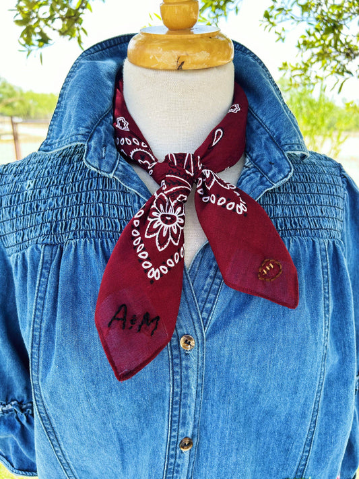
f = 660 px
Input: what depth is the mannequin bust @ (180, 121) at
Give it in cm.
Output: 66.0cm
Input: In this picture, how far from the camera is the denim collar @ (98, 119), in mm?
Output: 656mm
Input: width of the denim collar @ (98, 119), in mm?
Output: 251mm
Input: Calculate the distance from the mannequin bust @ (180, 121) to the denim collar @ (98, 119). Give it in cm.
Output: 8.2cm
